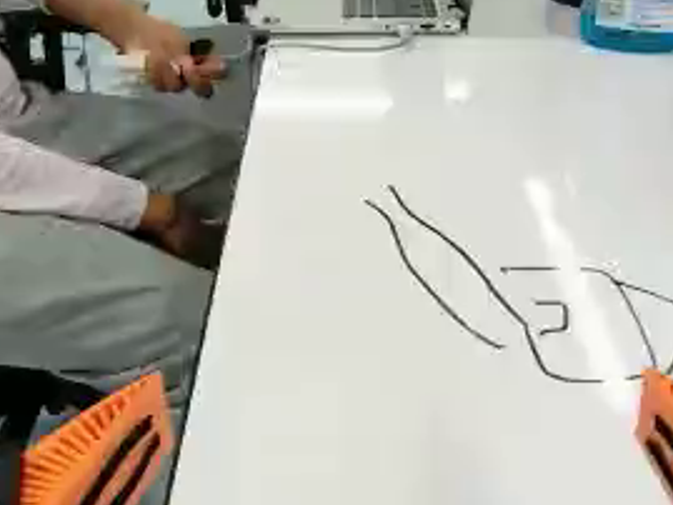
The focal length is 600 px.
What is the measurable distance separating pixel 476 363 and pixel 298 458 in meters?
0.10

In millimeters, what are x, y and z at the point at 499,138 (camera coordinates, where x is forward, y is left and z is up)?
(454, -127, 88)

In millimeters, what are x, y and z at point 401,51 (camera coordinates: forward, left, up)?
(588, -66, 199)

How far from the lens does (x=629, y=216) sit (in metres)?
0.37

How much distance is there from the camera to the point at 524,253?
0.35 m

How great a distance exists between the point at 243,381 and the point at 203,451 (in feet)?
0.13

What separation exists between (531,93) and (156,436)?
0.44 m

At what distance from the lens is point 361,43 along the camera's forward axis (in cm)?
59.9

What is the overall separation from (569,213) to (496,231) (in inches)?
2.11

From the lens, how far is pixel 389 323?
0.31m

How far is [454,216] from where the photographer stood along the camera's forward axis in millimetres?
381

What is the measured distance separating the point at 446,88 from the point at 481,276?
0.25 meters

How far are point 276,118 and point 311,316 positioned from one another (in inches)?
8.84

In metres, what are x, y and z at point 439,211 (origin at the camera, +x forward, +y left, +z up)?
(0.386, -0.068, 0.027)

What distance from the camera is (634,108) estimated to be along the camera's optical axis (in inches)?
18.99

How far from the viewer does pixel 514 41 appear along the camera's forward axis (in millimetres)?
600

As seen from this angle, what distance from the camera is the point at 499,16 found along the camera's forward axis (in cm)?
65.8

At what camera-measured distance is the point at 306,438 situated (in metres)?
0.26
